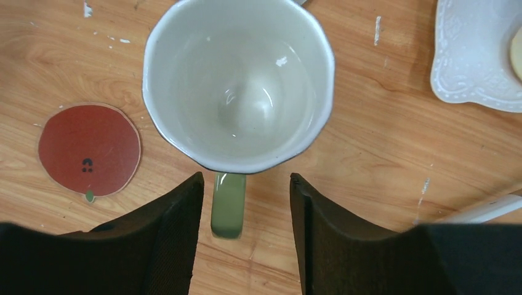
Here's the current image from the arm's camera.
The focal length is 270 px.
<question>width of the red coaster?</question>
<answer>9 cm</answer>
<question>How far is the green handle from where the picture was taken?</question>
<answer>12 cm</answer>
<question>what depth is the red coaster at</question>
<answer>22 cm</answer>
